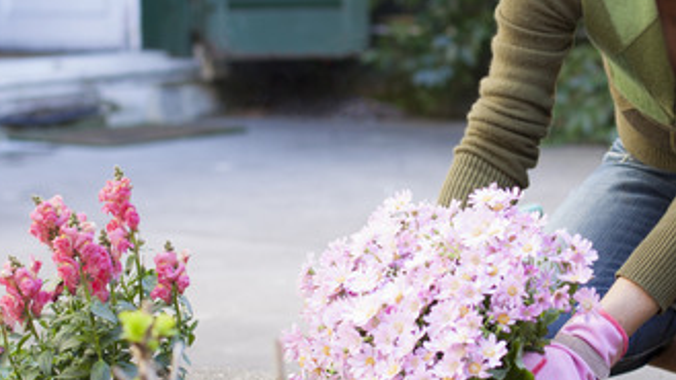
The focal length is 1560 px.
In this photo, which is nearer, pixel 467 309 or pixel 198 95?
pixel 467 309

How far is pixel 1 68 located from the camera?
7.54m

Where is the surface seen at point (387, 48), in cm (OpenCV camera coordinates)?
(25, -72, 795)

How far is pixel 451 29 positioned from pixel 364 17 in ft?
1.51

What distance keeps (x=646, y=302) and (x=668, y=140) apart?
0.53 metres

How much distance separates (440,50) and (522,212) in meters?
5.94

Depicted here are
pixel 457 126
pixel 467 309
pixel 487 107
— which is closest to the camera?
pixel 467 309

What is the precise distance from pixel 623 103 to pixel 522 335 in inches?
36.5

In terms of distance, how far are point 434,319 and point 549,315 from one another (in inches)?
7.0

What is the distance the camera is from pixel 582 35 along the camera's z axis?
741cm

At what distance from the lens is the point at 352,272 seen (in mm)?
1878

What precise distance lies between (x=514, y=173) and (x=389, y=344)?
583mm

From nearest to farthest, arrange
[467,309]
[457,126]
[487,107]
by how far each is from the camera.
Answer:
[467,309] < [487,107] < [457,126]

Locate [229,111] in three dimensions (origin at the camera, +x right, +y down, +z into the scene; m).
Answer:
(-0.57, -0.41, 8.34)

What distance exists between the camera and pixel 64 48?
327 inches

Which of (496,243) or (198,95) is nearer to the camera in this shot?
(496,243)

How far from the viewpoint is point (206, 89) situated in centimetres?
821

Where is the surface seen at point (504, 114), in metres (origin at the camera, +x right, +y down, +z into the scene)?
(0.24, -0.11, 2.28)

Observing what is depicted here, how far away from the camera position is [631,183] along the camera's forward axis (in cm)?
263

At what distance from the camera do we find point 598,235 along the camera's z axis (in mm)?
2582

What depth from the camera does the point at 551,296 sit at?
1833 millimetres

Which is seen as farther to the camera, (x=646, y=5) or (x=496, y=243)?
(x=646, y=5)

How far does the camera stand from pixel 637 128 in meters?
2.63
